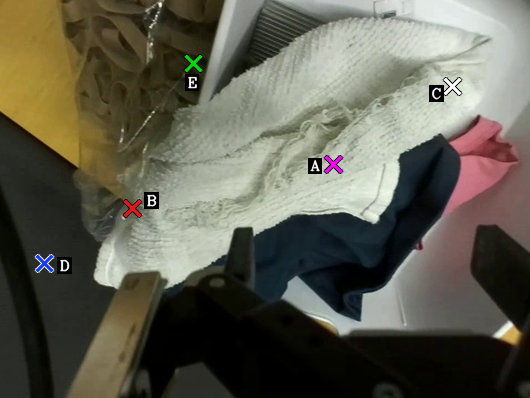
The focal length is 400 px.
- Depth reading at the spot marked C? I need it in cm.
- 26.6 centimetres
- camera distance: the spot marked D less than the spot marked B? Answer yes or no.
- No
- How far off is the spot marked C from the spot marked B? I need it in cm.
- 23.8 centimetres
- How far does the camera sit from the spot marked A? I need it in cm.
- 29.6 centimetres
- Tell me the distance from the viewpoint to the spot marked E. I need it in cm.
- 31.4 centimetres
